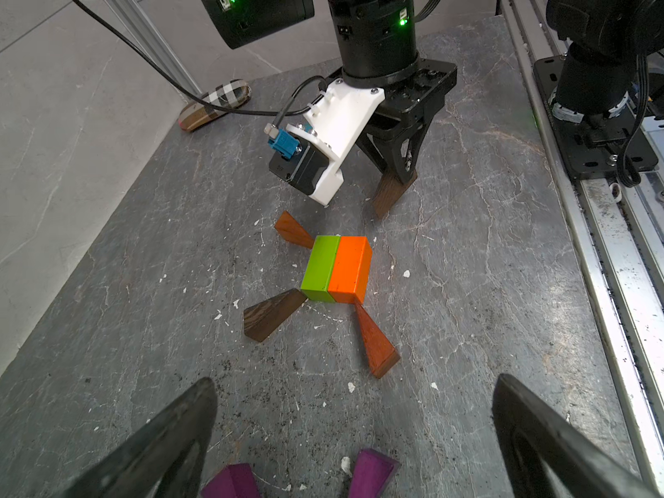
Q1. distance from camera to the spot at pixel (413, 411) in inches? A rough figure will do.
A1. 9 inches

Q2. So how far away from us is the spot at pixel (569, 213) in this picture in inches? A rough figure will do.
A2. 10 inches

Q3. Now find how far the spot at pixel (100, 71) is from the spot at pixel (569, 213). I need it in inches. A rough figure will do.
A3. 31 inches

